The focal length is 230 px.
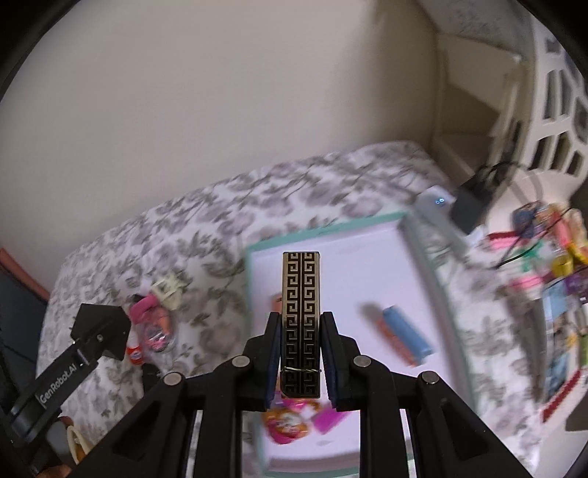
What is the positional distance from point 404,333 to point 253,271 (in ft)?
0.68

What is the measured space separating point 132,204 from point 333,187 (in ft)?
1.73

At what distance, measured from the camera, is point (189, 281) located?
1.082 feet

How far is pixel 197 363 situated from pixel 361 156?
0.46 meters

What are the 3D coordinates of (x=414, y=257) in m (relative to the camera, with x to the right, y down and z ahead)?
(0.153, -0.002, 0.271)

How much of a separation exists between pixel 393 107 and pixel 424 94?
0.297ft

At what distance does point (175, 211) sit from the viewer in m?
0.45

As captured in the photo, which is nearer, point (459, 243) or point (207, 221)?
point (459, 243)

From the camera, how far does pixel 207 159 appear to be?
0.43m

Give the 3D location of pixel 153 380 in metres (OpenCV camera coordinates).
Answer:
(-0.198, 0.165, 0.229)

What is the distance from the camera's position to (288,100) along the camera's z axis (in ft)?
1.19

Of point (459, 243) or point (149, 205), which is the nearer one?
point (459, 243)

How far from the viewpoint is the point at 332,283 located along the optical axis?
27.7 centimetres

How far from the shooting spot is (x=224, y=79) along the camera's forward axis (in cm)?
30.8

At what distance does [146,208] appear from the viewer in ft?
1.64

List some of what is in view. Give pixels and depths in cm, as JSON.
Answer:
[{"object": "black-and-gold patterned bar", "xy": [300, 320], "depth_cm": 11.0}, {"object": "orange-and-blue case", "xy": [401, 335], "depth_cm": 19.1}]

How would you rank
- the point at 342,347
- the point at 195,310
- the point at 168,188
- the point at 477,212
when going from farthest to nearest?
the point at 168,188
the point at 195,310
the point at 477,212
the point at 342,347

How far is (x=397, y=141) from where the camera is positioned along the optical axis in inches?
16.54
